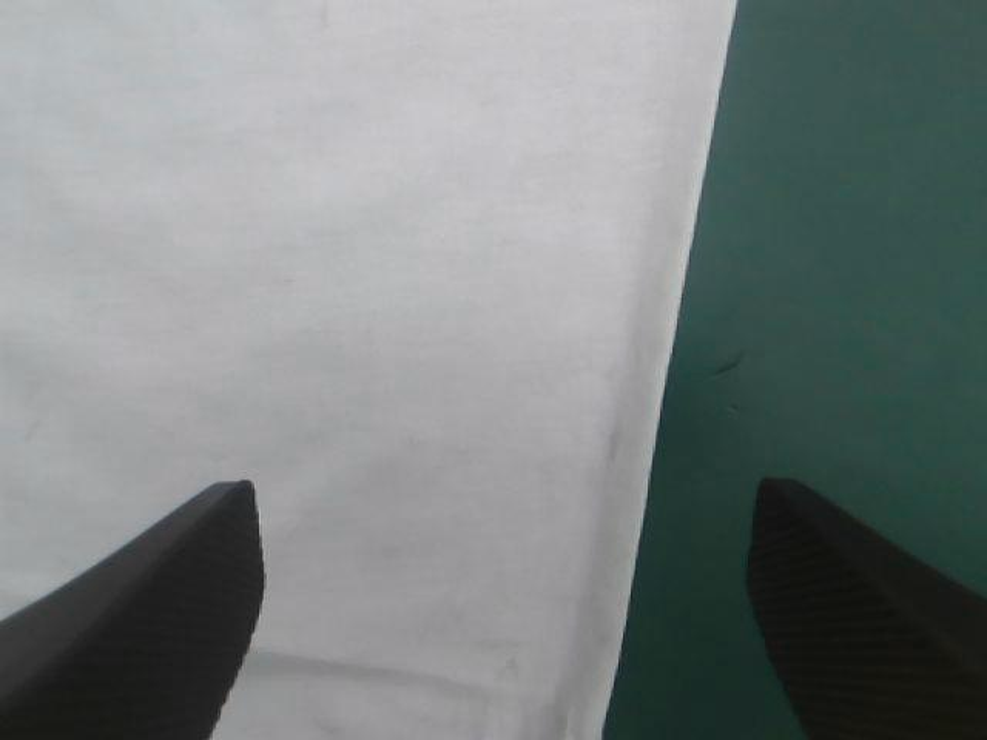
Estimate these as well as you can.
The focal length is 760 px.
The TCP reaches the cover seen at 370,339 after a tool-frame translation of 0.032 meters left, 0.004 meters up and 0.076 meters forward.
The TCP reaches the shirt seen at 341,309 after a tool-frame translation of 0.039 meters left, 0.012 meters up and 0.077 meters forward.
